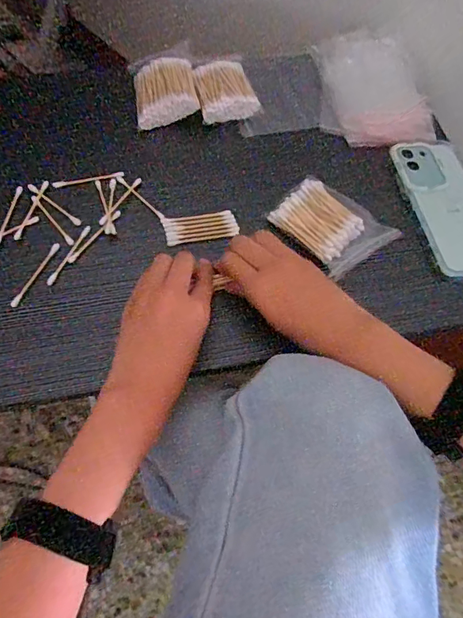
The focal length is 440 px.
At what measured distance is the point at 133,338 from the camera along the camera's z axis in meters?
0.32

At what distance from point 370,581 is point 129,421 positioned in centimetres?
17.8

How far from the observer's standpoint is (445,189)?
0.45 metres

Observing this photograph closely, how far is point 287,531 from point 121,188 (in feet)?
1.11

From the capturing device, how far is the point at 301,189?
0.43 metres

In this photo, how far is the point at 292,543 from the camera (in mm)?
263

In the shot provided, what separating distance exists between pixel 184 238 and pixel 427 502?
11.41 inches

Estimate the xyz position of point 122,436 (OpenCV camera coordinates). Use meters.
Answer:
(-0.074, 0.087, 0.298)

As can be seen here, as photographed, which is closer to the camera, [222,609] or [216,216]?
[222,609]

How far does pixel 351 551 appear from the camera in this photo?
25.4cm

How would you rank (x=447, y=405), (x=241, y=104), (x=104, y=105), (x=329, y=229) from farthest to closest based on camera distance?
(x=104, y=105) > (x=241, y=104) > (x=329, y=229) > (x=447, y=405)

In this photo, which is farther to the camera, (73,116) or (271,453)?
(73,116)

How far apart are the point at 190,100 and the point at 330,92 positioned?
170 mm

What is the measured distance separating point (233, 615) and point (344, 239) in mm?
311

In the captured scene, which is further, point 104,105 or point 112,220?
point 104,105

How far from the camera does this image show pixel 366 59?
51.4cm

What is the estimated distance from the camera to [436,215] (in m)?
0.44

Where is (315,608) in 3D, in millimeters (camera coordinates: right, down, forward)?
(48, 171, 249)

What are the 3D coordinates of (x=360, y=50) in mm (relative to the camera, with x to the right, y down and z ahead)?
(152, -304, 513)

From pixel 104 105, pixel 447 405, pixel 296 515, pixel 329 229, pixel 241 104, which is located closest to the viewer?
pixel 296 515

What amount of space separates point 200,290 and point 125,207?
13.7 cm

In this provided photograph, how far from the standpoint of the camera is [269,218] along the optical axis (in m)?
0.42

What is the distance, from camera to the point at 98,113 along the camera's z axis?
0.52m
